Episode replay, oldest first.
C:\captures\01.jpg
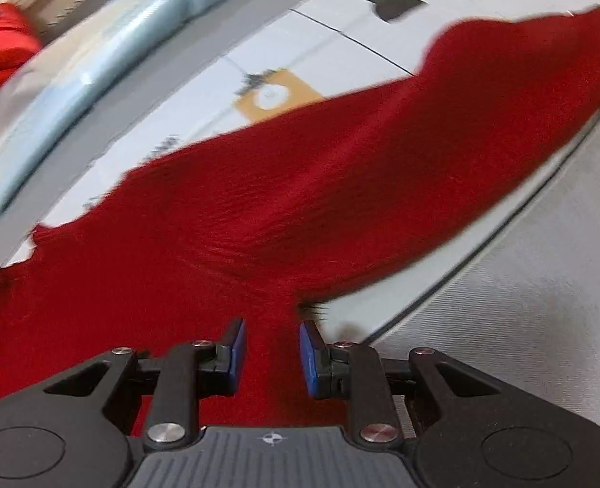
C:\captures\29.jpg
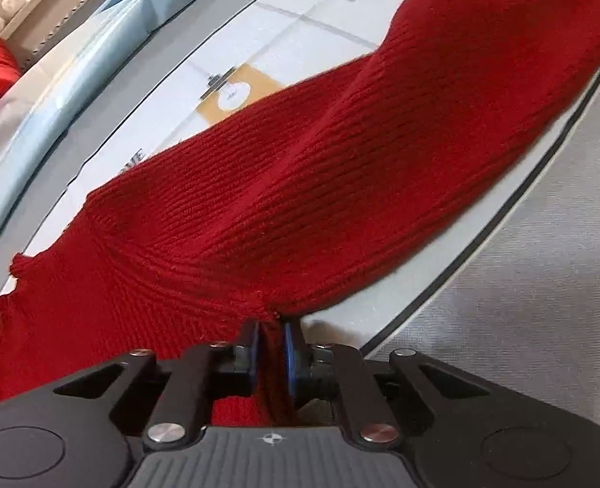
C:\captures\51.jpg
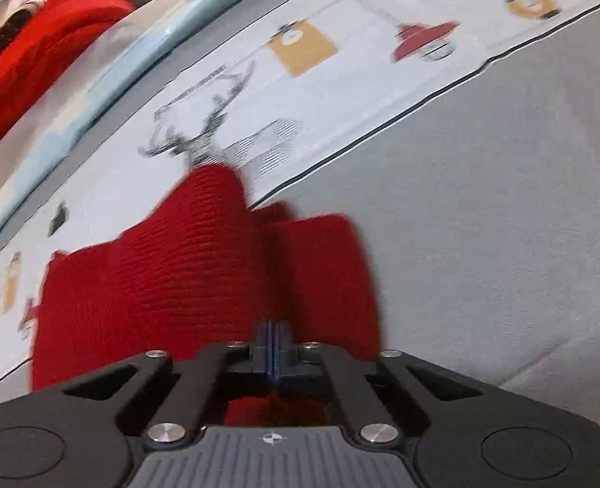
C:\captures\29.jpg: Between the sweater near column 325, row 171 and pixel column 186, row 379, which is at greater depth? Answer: sweater near column 325, row 171
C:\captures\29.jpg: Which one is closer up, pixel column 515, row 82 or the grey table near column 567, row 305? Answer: grey table near column 567, row 305
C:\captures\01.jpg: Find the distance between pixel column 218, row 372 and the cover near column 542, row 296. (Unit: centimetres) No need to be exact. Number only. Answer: 18
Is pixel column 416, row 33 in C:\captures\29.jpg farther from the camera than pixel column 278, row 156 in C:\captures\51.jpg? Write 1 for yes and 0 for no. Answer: 0
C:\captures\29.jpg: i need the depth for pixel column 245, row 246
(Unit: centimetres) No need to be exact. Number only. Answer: 19
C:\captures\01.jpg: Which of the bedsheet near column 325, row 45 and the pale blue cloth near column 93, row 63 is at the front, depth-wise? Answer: bedsheet
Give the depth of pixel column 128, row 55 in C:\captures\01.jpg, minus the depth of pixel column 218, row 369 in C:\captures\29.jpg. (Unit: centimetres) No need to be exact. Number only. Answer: 30
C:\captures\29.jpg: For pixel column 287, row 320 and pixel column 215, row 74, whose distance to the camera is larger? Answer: pixel column 215, row 74
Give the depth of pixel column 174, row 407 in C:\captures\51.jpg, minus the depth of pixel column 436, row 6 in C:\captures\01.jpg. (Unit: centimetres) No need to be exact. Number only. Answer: -22
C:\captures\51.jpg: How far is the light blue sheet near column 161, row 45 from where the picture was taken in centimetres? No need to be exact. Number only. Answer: 54
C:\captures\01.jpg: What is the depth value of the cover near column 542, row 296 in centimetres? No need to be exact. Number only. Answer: 17
